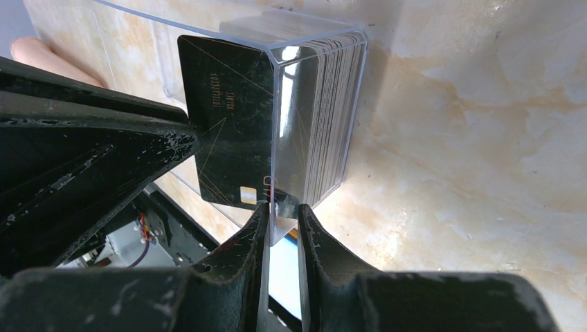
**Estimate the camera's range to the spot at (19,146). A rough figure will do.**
0.09 m or so.

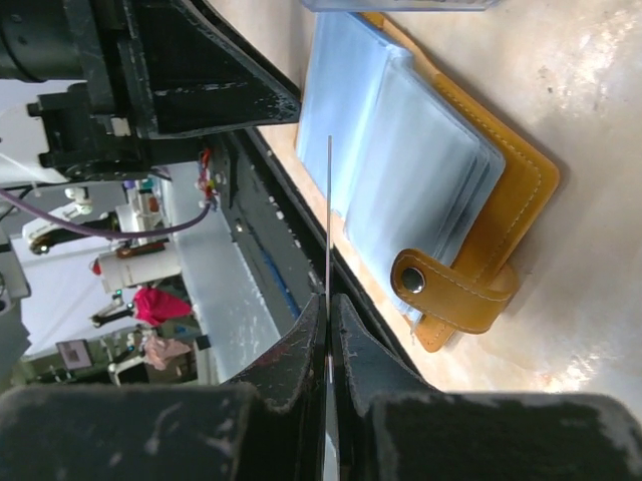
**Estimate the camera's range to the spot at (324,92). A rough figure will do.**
0.22 m or so.

